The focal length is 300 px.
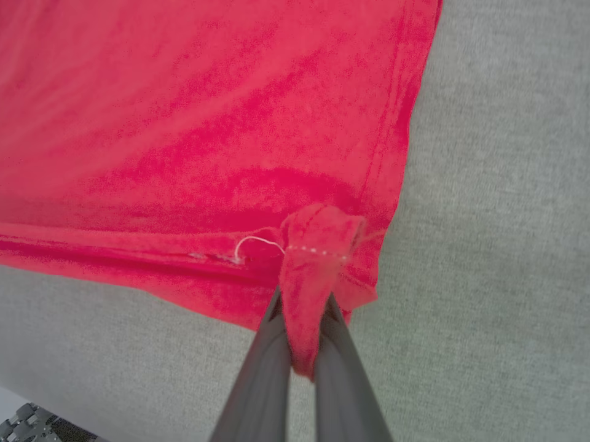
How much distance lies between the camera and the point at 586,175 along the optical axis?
14.2 centimetres

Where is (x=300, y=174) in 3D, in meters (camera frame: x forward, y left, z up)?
(0.162, -0.003, 0.025)

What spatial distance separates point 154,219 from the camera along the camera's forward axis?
0.180 m

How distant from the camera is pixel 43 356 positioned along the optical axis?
209 mm

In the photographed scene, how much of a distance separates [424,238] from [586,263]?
0.074 metres

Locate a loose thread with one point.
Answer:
(265,240)

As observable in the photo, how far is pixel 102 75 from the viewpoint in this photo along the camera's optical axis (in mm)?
200

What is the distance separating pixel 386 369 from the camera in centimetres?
15.5

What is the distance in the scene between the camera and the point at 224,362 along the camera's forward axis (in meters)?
0.175

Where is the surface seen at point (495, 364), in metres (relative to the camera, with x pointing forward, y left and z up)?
(0.143, -0.096, -0.069)

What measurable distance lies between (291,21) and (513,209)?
0.518ft

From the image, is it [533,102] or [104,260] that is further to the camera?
[104,260]

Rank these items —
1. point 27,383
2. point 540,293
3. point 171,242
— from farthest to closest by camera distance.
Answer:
point 27,383 → point 171,242 → point 540,293

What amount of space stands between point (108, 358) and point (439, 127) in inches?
9.59

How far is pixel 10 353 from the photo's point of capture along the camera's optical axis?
217 mm

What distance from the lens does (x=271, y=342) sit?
6.8 centimetres

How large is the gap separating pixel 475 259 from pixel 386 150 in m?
0.071
